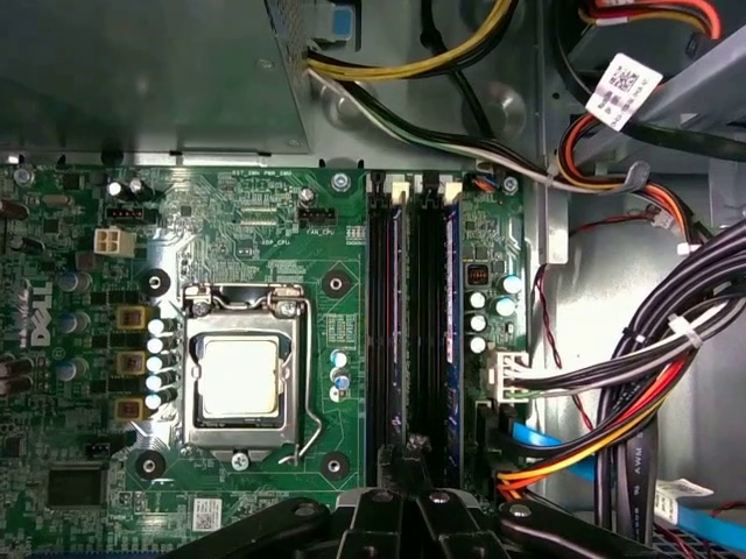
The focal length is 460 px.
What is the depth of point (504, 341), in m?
0.191
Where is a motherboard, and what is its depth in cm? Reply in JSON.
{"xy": [224, 334], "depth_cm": 18.7}
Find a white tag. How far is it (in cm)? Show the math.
Position in the image: (627, 82)
Edge pixels: (602, 79), (641, 104)
Span in pixels = sqrt((641 - 602)^2 + (104 - 79)^2) = 46 px
Physical span: about 1.3 cm
Distance from the camera = focal length * physical span / span in pixels = 460 * 1.3 / 46 = 13.0 cm
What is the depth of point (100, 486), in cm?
18.5
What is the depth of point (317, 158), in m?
0.207
